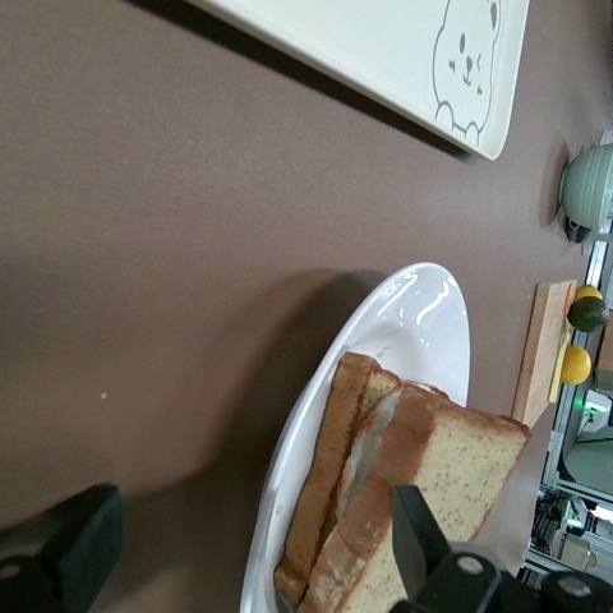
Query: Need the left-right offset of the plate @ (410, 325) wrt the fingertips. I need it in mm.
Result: 75 mm right.
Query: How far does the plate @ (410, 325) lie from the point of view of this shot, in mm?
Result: 262 mm.
